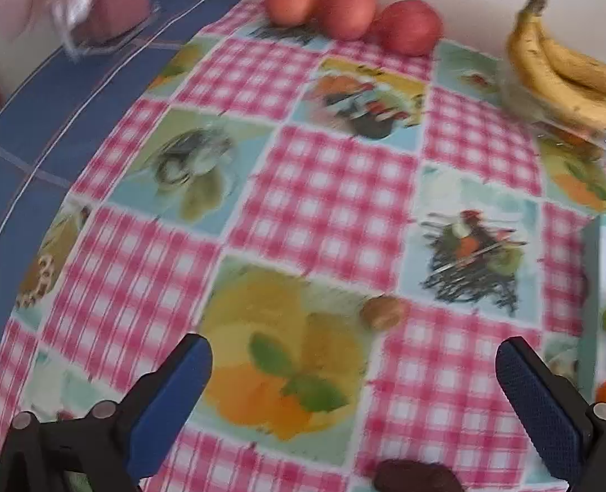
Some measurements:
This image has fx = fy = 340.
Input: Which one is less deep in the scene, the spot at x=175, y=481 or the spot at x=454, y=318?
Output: spot at x=175, y=481
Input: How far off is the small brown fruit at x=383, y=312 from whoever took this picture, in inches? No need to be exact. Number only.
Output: 8
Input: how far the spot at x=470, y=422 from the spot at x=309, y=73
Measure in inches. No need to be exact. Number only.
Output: 13
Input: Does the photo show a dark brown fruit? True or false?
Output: True
